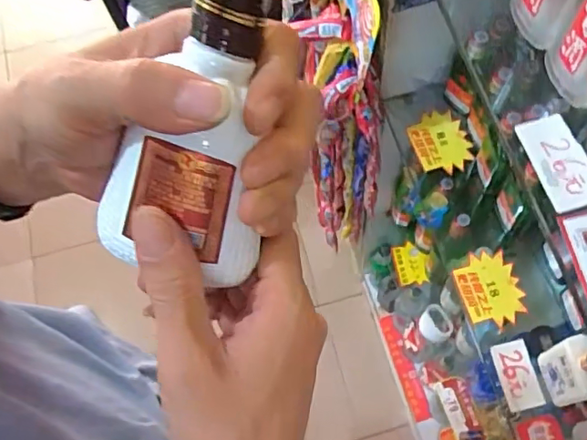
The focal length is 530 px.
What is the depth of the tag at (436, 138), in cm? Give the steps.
Edge pixels: (432, 111), (462, 171)
Real size ≈ 9.8 cm
Size in the image = √((462 − 432)² + (171 − 111)²) = 67 px
Distance = focal length × real size / size in the image = 530 × 9.8 / 67 = 77.5 cm
